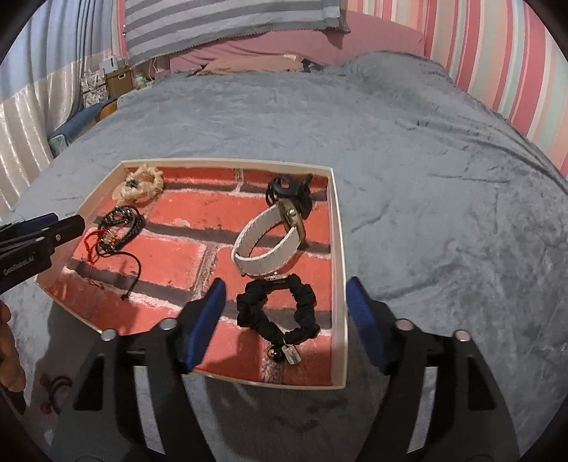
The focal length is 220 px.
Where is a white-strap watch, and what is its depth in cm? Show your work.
Pixel: (284, 212)
Edges: (235, 265), (301, 217)
Apparent size = √((301 - 235)² + (265 - 217)²) = 82 px
True size ≈ 7.1 cm
Depth = focal length · true size / apparent size = 220 · 7.1 / 82 = 19.0 cm
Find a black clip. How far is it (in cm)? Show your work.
Pixel: (296, 191)
Edges: (265, 196), (310, 196)
Apparent size = 310 - 265 = 45 px
True size ≈ 5.1 cm
Depth = focal length · true size / apparent size = 220 · 5.1 / 45 = 24.9 cm
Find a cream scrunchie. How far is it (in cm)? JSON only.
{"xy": [146, 182], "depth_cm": 26.3}
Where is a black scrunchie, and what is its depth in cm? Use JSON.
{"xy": [251, 316], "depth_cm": 15.5}
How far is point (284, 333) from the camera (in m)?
0.160
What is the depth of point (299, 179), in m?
0.276
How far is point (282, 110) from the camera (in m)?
0.512
